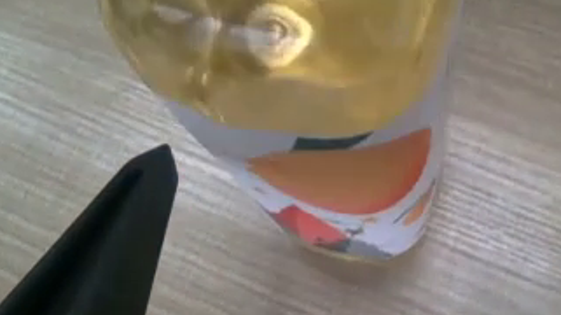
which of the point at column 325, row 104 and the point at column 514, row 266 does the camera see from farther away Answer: The point at column 514, row 266
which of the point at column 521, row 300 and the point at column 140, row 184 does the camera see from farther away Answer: The point at column 521, row 300
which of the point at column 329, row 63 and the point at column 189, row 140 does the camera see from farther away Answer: The point at column 189, row 140
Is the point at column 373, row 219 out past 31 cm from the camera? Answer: Nope
